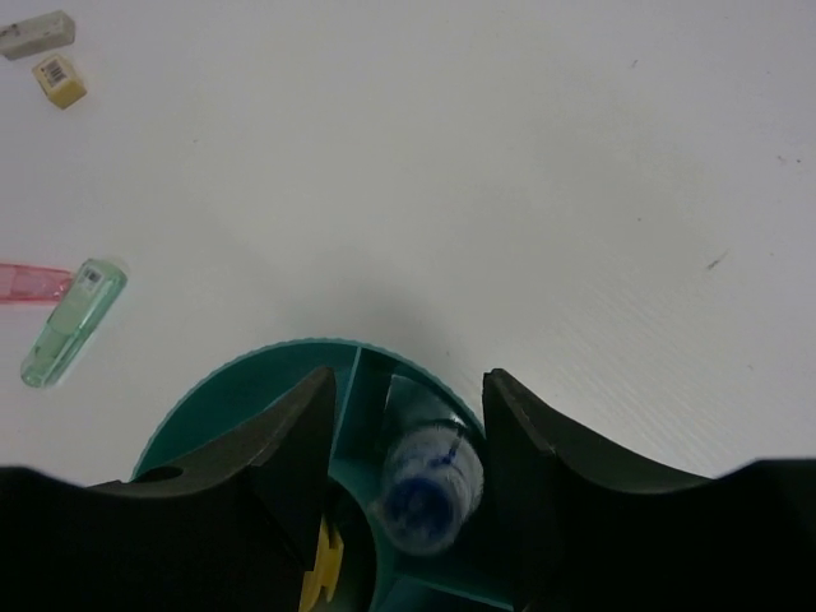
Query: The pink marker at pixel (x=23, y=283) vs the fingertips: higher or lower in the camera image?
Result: Higher.
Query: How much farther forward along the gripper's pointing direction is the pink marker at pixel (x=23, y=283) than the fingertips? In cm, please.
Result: Approx. 14.3 centimetres.
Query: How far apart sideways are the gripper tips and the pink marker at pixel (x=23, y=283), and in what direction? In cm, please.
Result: Left: 24.8 centimetres.
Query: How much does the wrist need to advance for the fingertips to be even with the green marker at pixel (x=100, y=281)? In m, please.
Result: Approx. 0.135 metres.
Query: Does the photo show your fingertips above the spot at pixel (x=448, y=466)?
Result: Yes.
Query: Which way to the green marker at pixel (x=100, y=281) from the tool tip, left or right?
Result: Left.
